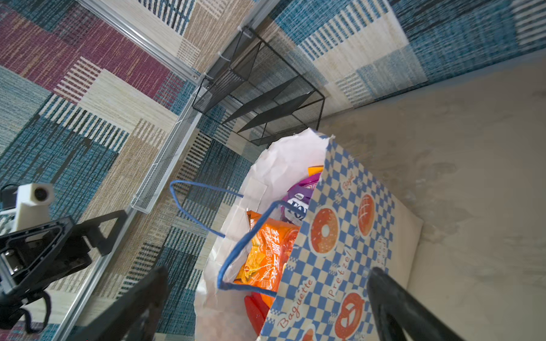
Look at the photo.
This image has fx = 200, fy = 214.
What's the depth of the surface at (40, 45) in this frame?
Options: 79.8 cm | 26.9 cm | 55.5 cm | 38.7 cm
55.5 cm
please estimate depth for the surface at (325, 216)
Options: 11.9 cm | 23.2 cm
23.2 cm
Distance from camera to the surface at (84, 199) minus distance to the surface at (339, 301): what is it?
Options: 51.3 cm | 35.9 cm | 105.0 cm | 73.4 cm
35.9 cm
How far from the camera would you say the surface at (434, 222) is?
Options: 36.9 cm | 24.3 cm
36.9 cm
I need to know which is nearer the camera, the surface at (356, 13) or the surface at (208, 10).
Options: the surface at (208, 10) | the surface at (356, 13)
the surface at (356, 13)
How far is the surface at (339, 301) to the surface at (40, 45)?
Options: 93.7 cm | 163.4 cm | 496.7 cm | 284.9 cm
93.7 cm
